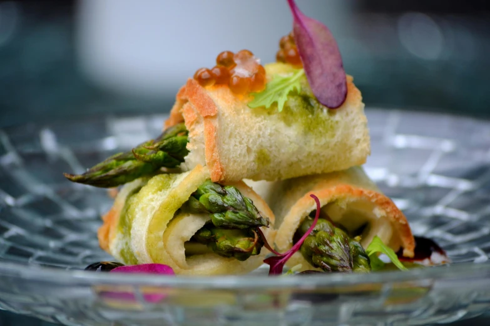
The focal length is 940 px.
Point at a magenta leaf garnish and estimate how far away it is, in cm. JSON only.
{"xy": [286, 255], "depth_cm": 31.6}
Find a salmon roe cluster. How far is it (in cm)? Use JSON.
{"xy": [234, 72], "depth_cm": 33.4}
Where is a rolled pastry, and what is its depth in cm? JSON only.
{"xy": [270, 132], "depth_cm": 33.0}
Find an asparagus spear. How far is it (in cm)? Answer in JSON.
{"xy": [137, 160], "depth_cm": 33.6}
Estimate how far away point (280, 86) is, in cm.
33.9
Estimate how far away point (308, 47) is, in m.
0.35
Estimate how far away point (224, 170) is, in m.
0.32
